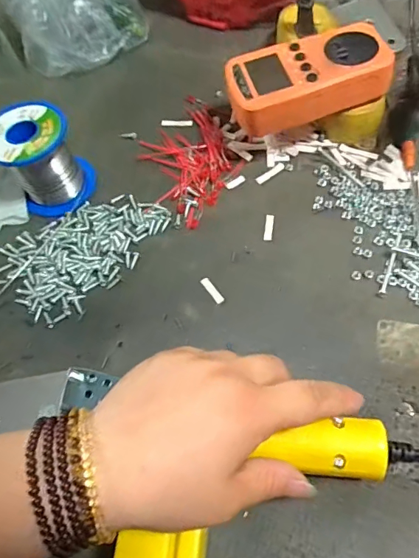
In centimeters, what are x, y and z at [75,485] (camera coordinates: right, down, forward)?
(-5.5, 8.6, 18.7)

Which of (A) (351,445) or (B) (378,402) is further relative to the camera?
(B) (378,402)

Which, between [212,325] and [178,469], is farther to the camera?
[212,325]

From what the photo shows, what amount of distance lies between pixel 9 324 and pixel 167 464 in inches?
7.76

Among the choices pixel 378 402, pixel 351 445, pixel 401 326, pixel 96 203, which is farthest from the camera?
pixel 96 203

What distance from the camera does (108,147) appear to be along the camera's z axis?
0.445 meters

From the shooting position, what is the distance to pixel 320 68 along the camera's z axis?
33.9cm

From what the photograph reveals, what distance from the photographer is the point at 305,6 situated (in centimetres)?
39.9

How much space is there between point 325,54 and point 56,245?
0.263 m

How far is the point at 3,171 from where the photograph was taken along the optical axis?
1.336 feet

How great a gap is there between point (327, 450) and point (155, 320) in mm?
152

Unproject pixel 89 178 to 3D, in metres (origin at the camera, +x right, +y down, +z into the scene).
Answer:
(-0.103, -0.087, 0.393)

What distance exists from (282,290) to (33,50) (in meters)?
0.352

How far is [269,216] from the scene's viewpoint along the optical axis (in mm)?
361

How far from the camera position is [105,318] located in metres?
0.332

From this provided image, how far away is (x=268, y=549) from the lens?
0.254m

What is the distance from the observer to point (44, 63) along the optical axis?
46.7cm

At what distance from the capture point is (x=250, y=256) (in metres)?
0.348

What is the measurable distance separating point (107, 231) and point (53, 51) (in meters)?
0.228

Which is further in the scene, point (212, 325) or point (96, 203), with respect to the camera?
point (96, 203)

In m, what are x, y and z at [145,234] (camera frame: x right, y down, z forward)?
(-0.051, -0.036, 0.364)

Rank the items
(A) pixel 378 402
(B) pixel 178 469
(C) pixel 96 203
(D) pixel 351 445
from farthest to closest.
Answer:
(C) pixel 96 203 → (A) pixel 378 402 → (D) pixel 351 445 → (B) pixel 178 469

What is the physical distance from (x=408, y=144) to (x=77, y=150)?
0.990ft
